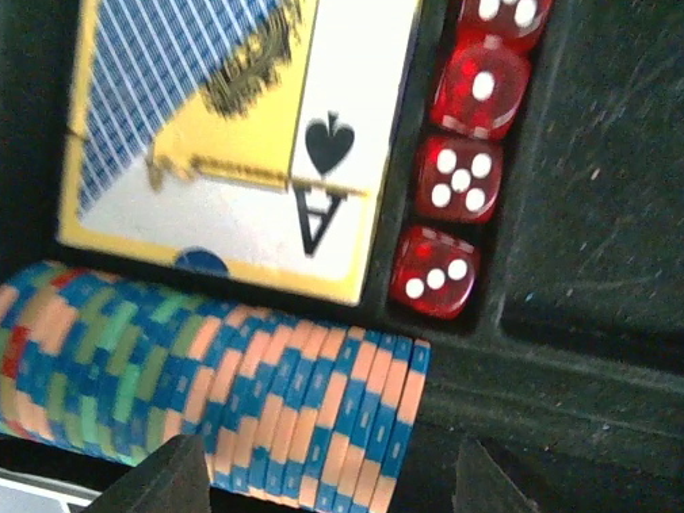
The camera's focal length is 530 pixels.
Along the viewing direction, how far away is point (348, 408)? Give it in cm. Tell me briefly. Roughly 9.7 centimeters from the viewpoint.
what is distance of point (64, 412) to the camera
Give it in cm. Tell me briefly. 10.0 centimeters, roughly.
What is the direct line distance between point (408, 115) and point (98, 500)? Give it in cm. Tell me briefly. Estimated: 9.0 centimeters.
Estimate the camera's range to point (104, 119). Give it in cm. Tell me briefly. 10.4 centimeters, roughly.
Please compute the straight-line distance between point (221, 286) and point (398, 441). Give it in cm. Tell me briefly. Straight line: 4.8 centimeters.
